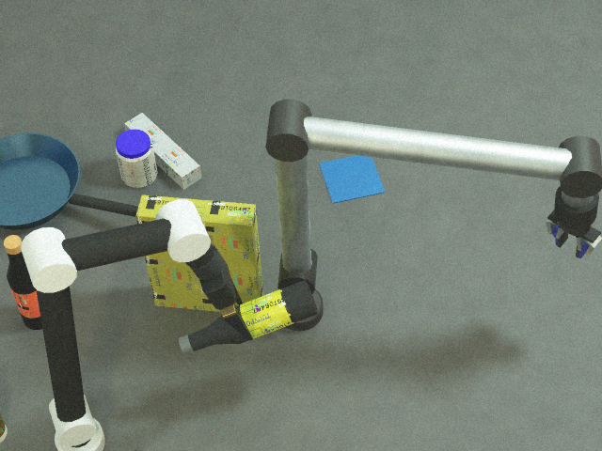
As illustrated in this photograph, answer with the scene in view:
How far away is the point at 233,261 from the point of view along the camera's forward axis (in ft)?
7.025

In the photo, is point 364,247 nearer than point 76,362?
No

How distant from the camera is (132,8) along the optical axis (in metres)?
2.790

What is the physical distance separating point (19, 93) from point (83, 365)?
71.6cm

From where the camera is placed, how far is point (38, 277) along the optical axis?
5.512 feet

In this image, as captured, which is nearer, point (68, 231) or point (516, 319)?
point (516, 319)

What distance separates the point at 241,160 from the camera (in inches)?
98.51

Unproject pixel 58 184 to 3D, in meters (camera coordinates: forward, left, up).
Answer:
(2.471, 0.488, 0.083)

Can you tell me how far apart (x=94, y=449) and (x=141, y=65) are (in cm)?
94.9

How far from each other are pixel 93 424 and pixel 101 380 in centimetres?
17.5

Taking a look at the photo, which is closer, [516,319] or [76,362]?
[76,362]

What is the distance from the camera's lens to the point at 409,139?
1855 mm

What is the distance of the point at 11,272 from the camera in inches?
84.29

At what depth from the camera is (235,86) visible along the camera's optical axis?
8.629ft

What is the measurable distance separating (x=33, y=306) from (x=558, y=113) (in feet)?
3.751

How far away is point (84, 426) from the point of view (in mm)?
2008

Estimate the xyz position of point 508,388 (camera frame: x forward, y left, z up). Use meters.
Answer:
(2.159, -0.365, -0.288)
